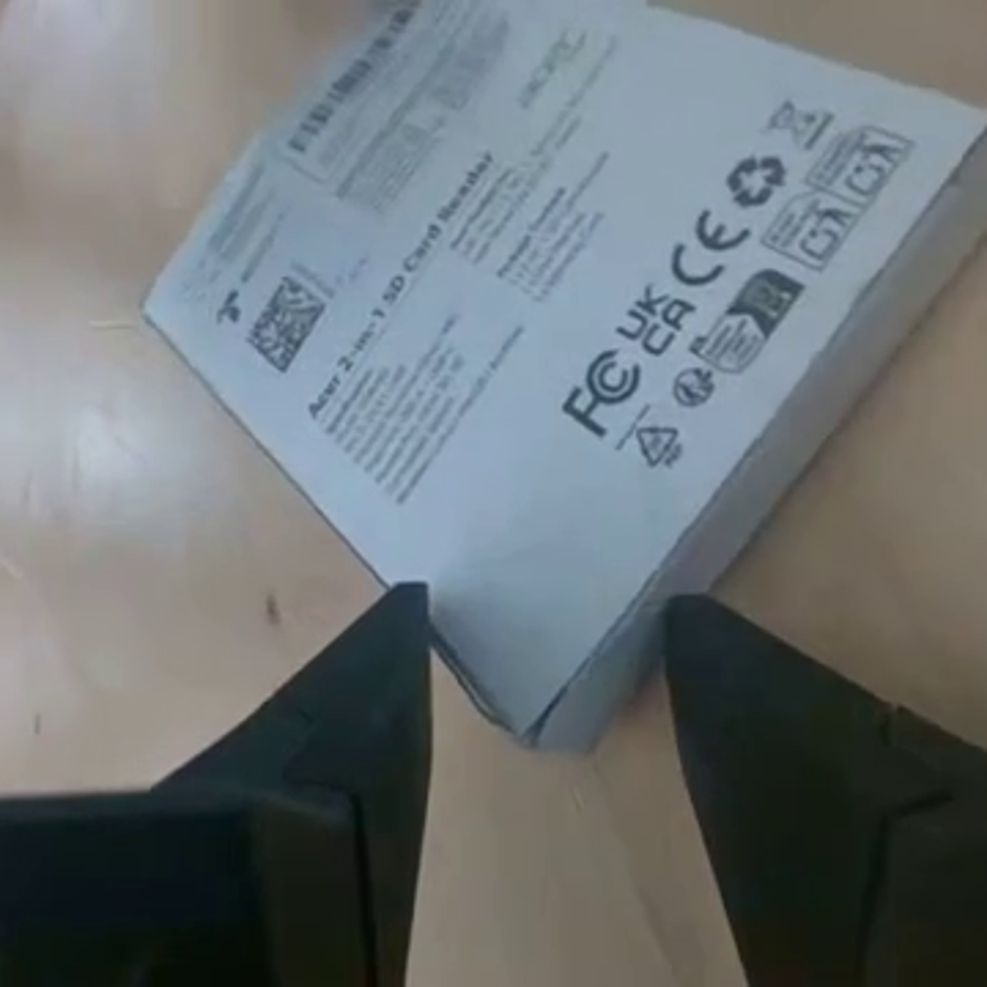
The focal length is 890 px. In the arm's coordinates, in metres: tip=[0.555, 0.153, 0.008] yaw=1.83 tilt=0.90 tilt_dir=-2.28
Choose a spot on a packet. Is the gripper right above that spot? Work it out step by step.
Packet: pixel (546, 719)
Spot straight below the gripper: (583, 642)
Gap right in the image ≈ -0.001 m
Gap up in the image ≈ -0.009 m
Image right, in the arm's axes = (cos(yaw), sin(yaw)) = (cos(1.83), sin(1.83)) = (-0.256, 0.967)
Image up, in the arm's axes = (-sin(yaw), cos(yaw)) = (-0.967, -0.256)
Move = gap right × image right + gap up × image up = -0.001 × (-0.256, 0.967) + (-0.009) × (-0.967, -0.256) = (0.009, 0.001) m
Target = tip + move = (0.555, 0.153) + (0.009, 0.001) = (0.564, 0.154) m
Length of the move = √(0.009² + 0.001²) = 0.009 m
Lined up (within 0.02 m)? 0.009 < 0.02, so yes
